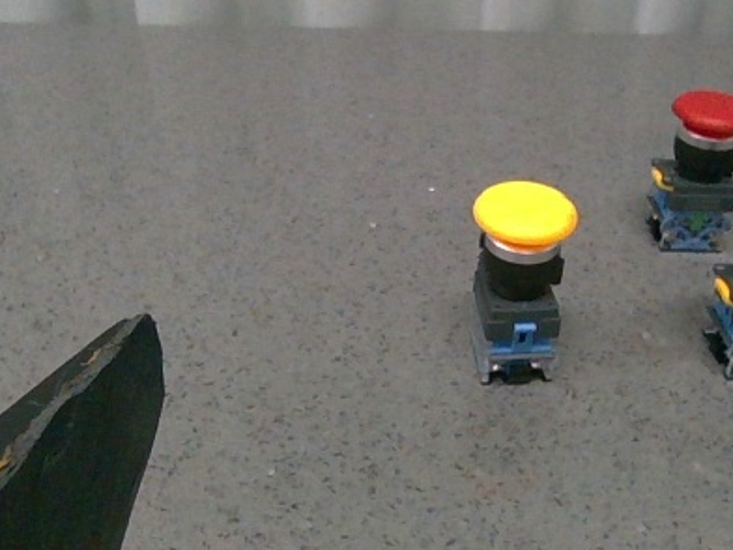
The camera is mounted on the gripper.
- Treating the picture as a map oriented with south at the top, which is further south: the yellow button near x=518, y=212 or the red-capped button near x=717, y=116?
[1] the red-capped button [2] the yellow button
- [1]
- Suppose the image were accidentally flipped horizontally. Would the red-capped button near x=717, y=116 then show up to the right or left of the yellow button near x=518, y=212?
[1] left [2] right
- [1]
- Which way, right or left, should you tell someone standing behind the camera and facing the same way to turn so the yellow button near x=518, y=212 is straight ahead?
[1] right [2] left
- [1]
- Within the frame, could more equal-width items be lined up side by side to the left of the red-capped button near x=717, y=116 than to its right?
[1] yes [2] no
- [1]
